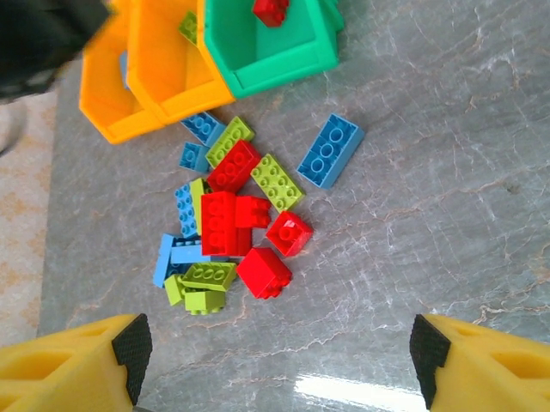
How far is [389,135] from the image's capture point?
30.0 cm

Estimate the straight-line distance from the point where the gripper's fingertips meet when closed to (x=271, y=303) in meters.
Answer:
0.263

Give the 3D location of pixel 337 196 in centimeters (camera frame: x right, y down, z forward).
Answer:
(5.6, -0.7, 32.1)

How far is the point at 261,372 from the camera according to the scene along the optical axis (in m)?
0.342

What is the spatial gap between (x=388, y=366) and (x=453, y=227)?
0.127 meters

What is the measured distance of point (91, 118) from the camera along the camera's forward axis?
47.0 centimetres

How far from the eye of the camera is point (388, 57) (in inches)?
12.20

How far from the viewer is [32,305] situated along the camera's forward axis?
2.232 ft

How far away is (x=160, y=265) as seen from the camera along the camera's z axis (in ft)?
1.319

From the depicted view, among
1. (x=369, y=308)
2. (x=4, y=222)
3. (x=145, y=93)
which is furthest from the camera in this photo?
(x=4, y=222)

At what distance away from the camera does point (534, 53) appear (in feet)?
0.814

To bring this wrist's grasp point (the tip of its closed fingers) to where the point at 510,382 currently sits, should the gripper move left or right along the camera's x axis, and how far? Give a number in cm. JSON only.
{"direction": "right", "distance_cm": 4.0}

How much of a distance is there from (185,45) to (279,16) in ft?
0.536

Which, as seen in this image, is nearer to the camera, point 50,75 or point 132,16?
point 50,75

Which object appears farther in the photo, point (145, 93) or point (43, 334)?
point (43, 334)

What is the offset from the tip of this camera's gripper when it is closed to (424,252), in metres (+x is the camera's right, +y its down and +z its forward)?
(0.119, 0.005, 0.179)

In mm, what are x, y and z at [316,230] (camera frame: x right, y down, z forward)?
(37, 27, 329)

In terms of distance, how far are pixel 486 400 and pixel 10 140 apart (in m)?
0.878

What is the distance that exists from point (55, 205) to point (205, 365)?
46.4 centimetres

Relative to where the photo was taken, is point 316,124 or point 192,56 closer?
point 316,124

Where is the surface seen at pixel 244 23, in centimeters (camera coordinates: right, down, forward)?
(-3.9, -20.5, 38.0)

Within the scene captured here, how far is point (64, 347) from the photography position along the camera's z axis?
70 mm

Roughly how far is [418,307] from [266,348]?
0.521 ft

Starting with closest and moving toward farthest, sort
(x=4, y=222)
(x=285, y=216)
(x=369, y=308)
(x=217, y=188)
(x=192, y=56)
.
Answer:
(x=369, y=308)
(x=285, y=216)
(x=217, y=188)
(x=192, y=56)
(x=4, y=222)

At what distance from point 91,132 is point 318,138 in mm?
469

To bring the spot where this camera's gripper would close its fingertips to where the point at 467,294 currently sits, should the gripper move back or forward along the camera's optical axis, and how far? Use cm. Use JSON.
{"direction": "forward", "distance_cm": 15.9}

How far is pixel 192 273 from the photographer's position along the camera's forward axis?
0.393m
